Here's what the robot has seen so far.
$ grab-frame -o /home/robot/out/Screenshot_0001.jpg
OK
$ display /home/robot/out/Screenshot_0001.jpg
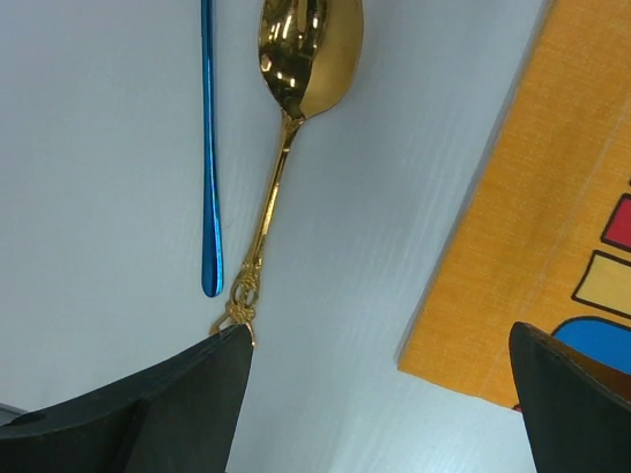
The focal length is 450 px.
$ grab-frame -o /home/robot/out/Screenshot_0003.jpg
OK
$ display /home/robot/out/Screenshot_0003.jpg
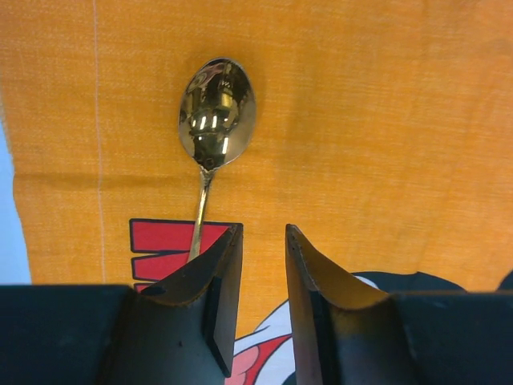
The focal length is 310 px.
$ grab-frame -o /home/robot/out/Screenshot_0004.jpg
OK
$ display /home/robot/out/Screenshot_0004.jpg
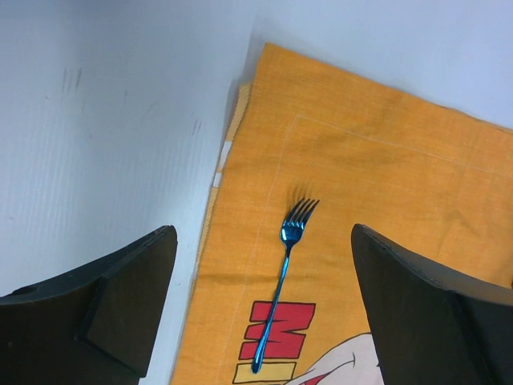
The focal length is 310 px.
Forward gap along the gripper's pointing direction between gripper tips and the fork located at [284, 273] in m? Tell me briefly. It's 0.059 meters.
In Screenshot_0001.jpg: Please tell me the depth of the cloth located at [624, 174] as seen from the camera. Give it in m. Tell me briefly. The cloth located at [624, 174] sits about 0.203 meters away.
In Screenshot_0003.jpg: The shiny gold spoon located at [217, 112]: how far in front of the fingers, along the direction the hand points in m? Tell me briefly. 0.053 meters along the approach axis.
